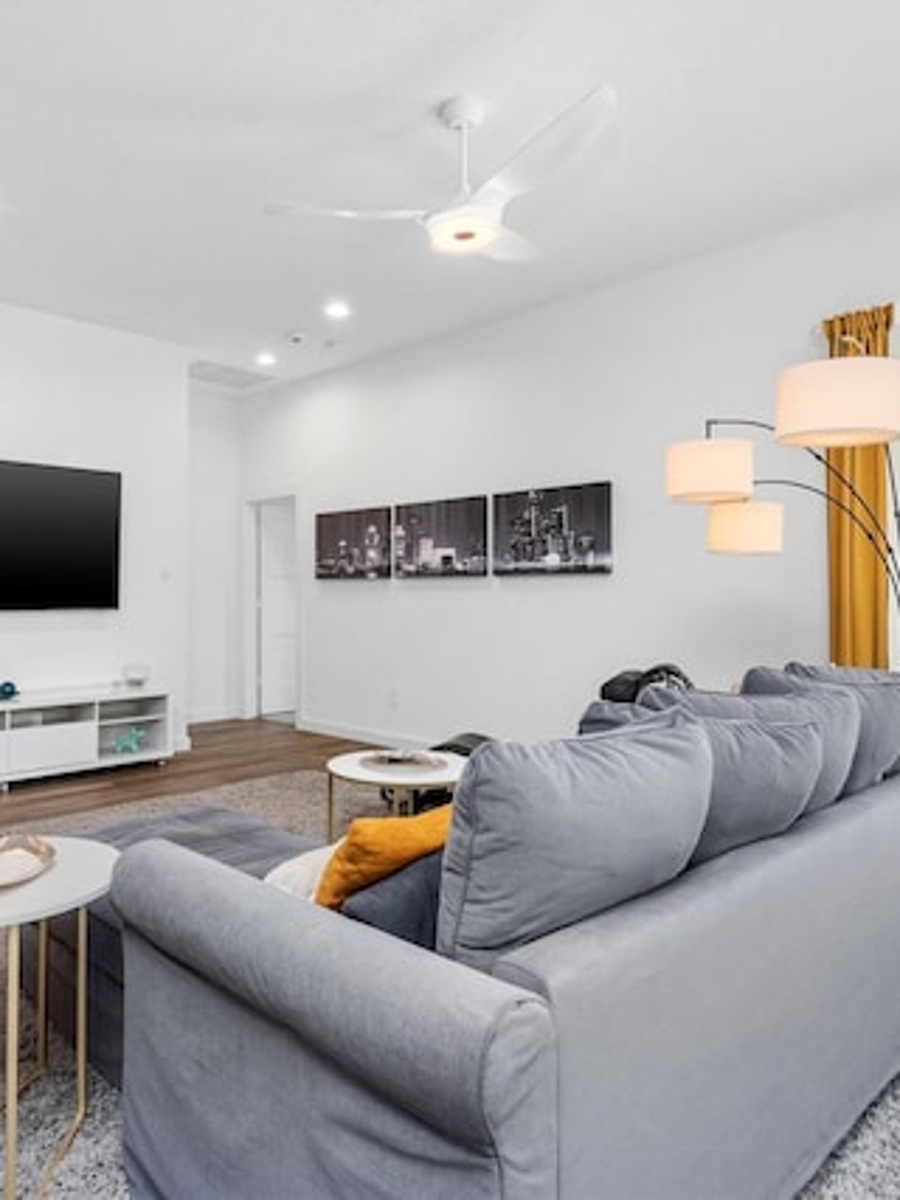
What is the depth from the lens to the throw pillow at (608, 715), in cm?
196.4
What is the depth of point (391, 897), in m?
1.36
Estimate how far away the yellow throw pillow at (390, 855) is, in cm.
139.5
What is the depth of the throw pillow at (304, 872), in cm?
162.5
